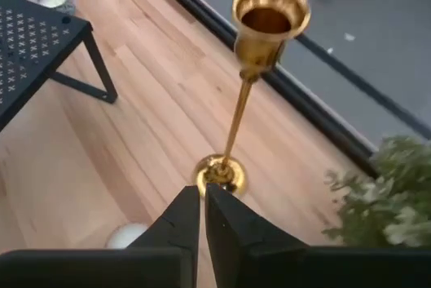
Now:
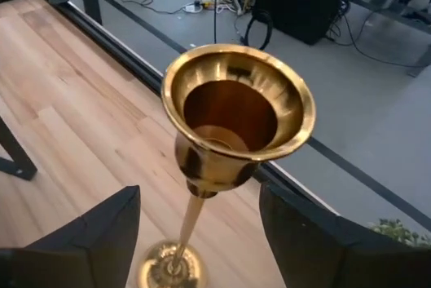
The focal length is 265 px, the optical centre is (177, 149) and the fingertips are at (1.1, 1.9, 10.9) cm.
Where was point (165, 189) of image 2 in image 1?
[218, 116]
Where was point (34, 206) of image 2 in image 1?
[117, 123]
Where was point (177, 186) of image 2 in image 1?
[226, 113]
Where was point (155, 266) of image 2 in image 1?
[206, 172]
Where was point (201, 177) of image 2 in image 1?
[247, 59]
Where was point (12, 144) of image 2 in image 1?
[104, 73]
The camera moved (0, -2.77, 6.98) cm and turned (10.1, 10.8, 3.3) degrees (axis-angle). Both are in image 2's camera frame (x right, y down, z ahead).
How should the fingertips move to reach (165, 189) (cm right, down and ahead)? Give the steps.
Same point in image 1: (218, 116)
Lens distortion: small
With the camera's turn undone = (218, 116) rotated by (-10.1, -10.8, -3.3) degrees = (167, 162)
Parallax in y = 162 - 189 = -27 px
Pixels from centre = 162 - 149 = 13 px
Depth = (focal length × move down - pixels from centre × move ahead) / parallax = (265 × (-2.77) - 13 × 6.98) / (-27) = (-734.05 - 90.74) / (-27) = -824.79 / (-27) = 30.5 cm
Right of the camera = (x - centre x) × depth / focal length = (165 - 177) × 30.5 / 265 = -1.4 cm
Down from the camera = (y - centre y) × depth / focal length = (189 - 149) × 30.5 / 265 = 4.6 cm
Offset = (right, down, depth) - fingertips = (-1.4, 4.6, 30.5) - (1.1, 1.9, 10.9) = (-2.5, 2.7, 19.6) cm
Between the fingers? no
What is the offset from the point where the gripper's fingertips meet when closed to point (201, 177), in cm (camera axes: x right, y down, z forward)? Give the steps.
Same point in image 1: (247, 59)
Lens distortion: small
With the camera's turn undone = (247, 59) rotated by (-10.1, -10.8, -3.3) degrees = (190, 108)
Parallax in y = 108 - 177 = -69 px
Pixels from centre = 108 - 149 = -41 px
Depth = (focal length × move down - pixels from centre × move ahead) / parallax = (265 × (-2.77) - (-41) × 6.98) / (-69) = (-734.05 - (-286.18)) / (-69) = -447.87 / (-69) = 6.5 cm
Right of the camera = (x - centre x) × depth / focal length = (201 - 177) × 6.5 / 265 = 0.6 cm
Down from the camera = (y - centre y) × depth / focal length = (177 - 149) × 6.5 / 265 = 0.7 cm
Offset = (right, down, depth) - fingertips = (0.6, 0.7, 6.5) - (1.1, 1.9, 10.9) = (-0.5, -1.2, -4.4) cm
Between the fingers? no
